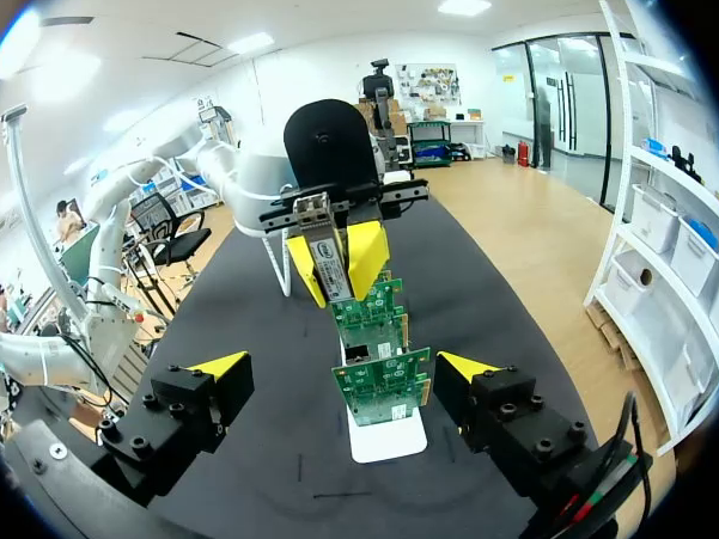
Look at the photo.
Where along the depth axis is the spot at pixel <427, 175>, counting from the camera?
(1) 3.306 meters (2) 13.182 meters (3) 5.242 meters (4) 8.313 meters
(1)
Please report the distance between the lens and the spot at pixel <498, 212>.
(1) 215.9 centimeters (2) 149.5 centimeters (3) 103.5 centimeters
(1)
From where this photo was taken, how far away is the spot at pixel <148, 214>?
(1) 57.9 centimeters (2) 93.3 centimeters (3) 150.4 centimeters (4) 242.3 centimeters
(3)
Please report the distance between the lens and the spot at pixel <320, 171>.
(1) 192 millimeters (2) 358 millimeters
(1)
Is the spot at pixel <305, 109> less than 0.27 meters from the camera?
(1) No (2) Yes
(2)
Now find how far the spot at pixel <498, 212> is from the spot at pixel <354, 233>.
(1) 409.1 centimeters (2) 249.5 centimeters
(2)
